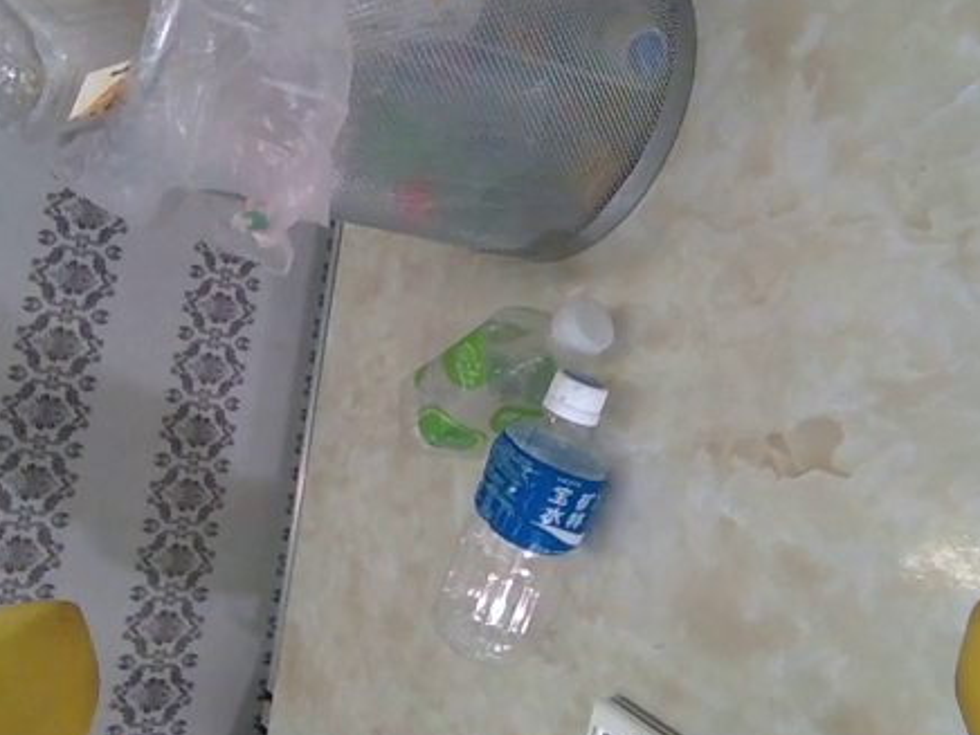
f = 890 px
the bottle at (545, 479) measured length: 16.5 centimetres
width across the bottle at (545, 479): 6.1 centimetres
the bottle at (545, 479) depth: 45.3 centimetres
